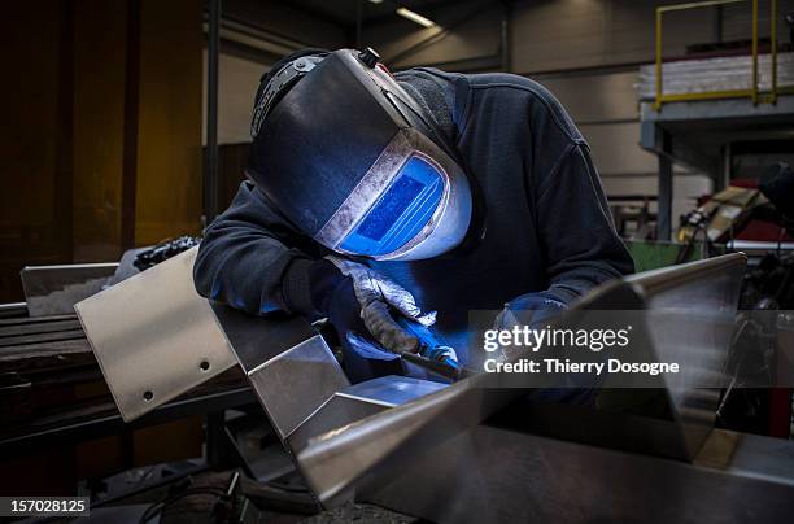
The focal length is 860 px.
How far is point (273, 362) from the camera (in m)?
1.012
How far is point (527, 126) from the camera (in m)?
1.171
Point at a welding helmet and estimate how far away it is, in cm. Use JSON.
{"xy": [356, 158], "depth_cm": 94.1}
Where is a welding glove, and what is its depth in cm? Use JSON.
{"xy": [366, 301], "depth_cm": 103.8}
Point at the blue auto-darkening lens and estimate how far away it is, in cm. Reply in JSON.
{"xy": [398, 210], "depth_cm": 98.6}
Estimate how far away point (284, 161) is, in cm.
97.4
